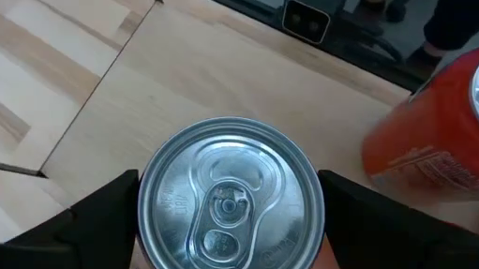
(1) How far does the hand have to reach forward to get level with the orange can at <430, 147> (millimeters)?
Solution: about 30 mm
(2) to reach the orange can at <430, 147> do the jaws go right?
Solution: yes
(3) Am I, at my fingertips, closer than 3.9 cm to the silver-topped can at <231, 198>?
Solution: yes
